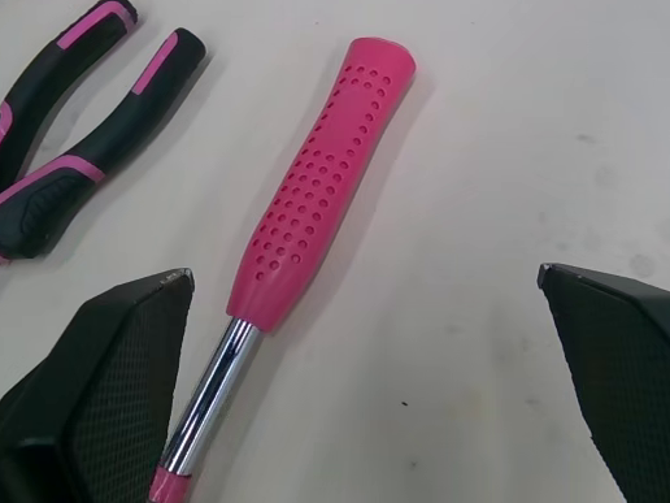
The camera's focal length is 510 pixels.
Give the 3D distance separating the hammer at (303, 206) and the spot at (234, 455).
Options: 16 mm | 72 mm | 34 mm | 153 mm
72 mm
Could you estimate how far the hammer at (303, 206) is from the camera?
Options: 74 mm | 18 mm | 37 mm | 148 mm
148 mm
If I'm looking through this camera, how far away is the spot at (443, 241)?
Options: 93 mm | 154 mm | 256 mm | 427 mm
154 mm
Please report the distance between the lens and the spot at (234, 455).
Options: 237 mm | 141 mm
141 mm
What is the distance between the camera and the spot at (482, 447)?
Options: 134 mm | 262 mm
134 mm
